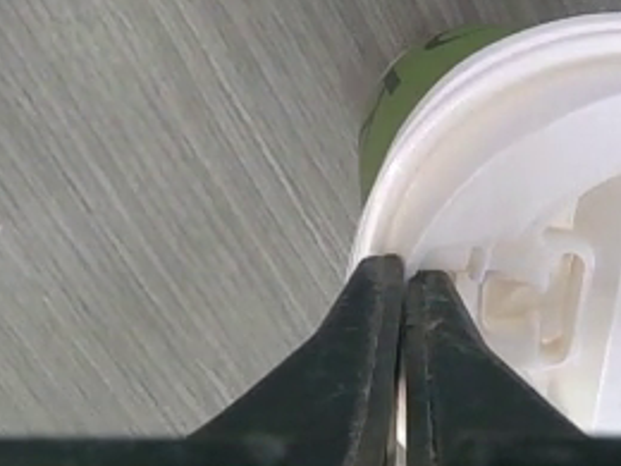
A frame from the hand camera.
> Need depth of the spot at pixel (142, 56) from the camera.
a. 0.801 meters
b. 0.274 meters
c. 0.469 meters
b
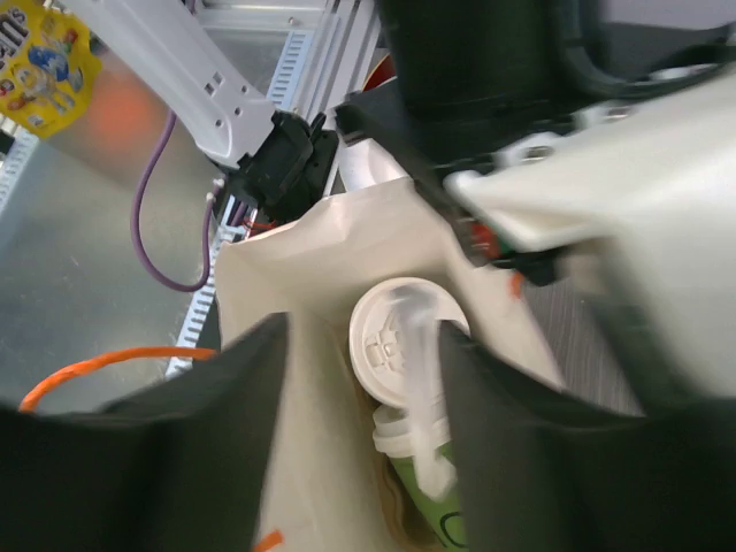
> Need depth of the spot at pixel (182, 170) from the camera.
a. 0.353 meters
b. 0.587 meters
b
